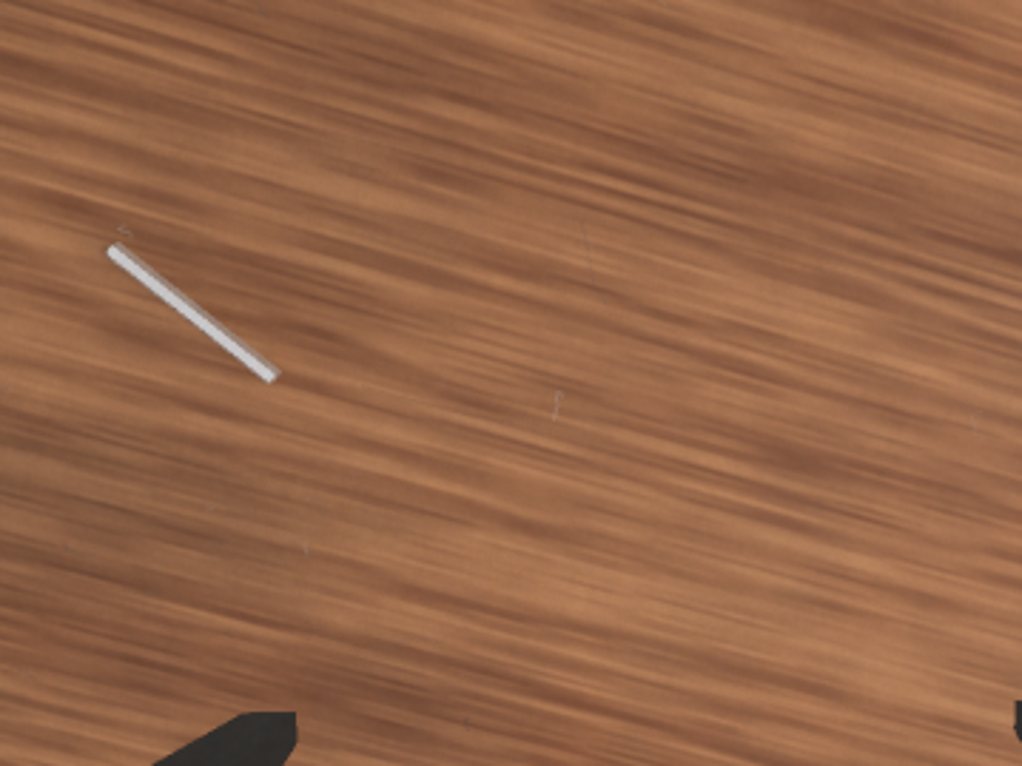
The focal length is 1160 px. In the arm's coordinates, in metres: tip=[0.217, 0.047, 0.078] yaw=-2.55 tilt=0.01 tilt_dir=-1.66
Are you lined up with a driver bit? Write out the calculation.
Driver bit: pixel (192, 311)
Where the gripper would land: (652, 532)
Gap right in the image ≈ -0.102 m
Gap up in the image ≈ 0.053 m
Image right, in the arm's axes = (cos(yaw), sin(yaw)) = (cos(-2.55), sin(-2.55)) = (-0.830, -0.558)
Image up, in the arm's axes = (-sin(yaw), cos(yaw)) = (0.558, -0.830)
Move = gap right × image right + gap up × image up = -0.102 × (-0.830, -0.558) + 0.053 × (0.558, -0.830) = (0.114, 0.013) m
Target = tip + move = (0.217, 0.047) + (0.114, 0.013) = (0.331, 0.060) m
Distance to move = √(0.114² + 0.013²) = 0.115 m
Lined up (within 0.02 m)? 0.115 ≥ 0.02, so no
